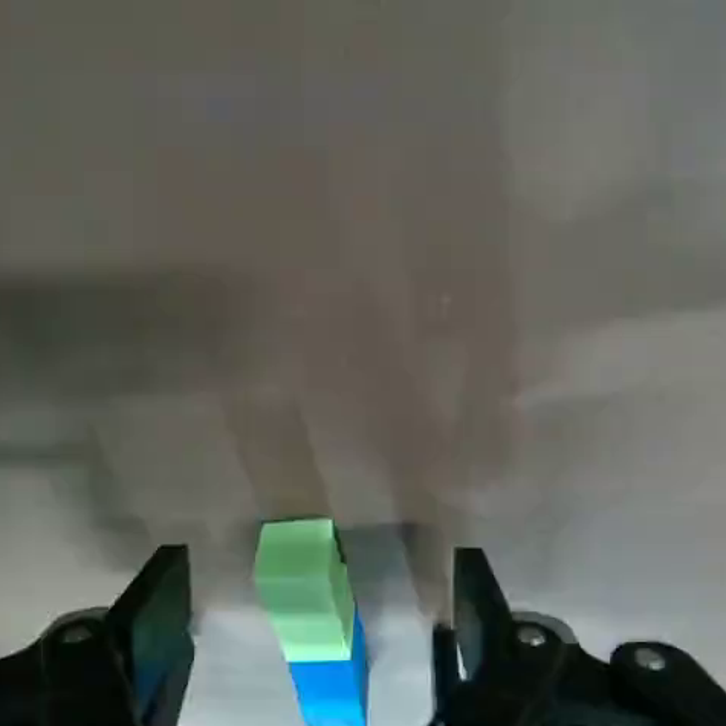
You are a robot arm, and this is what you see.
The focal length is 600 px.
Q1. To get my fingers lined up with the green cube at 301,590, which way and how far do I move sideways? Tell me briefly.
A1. 0.5 cm to the left, roughly.

